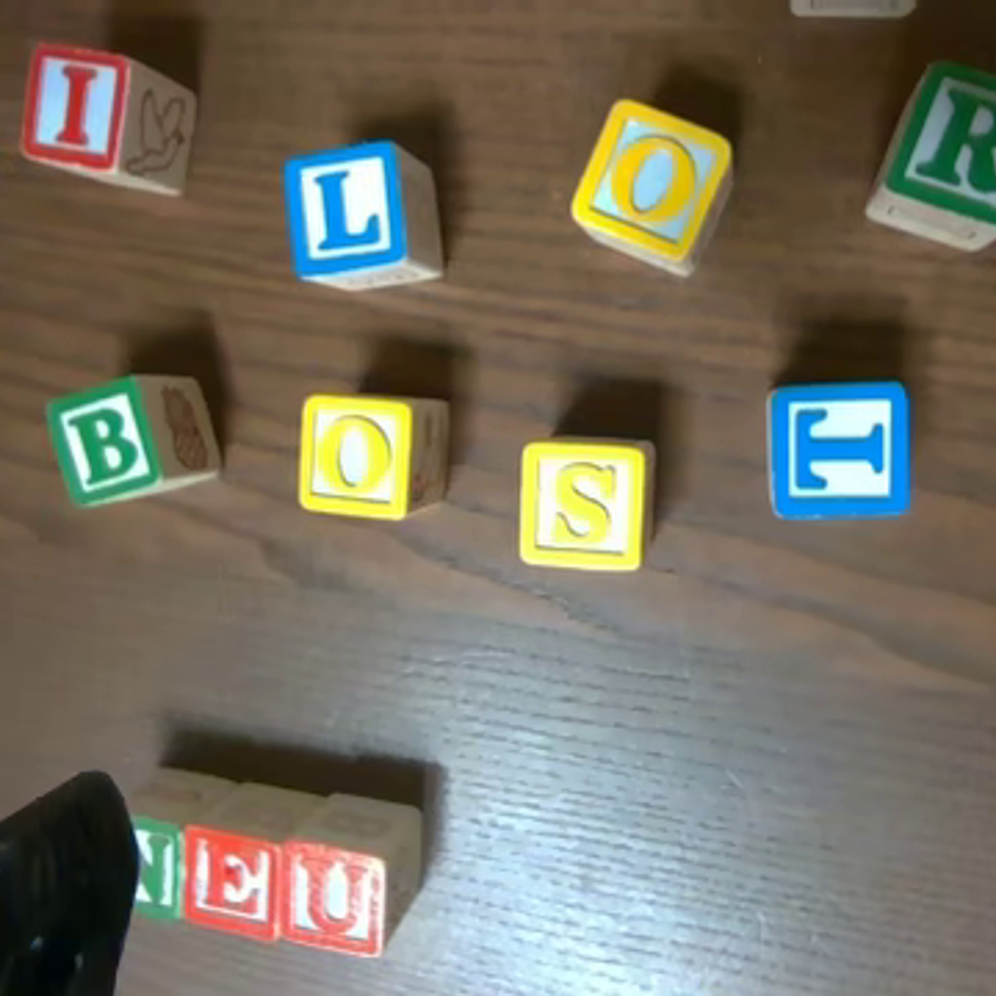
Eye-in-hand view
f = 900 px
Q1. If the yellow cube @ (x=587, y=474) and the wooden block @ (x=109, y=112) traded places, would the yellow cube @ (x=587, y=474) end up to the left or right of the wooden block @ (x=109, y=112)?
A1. left

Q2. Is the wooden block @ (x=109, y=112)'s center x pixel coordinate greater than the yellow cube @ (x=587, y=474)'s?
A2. no

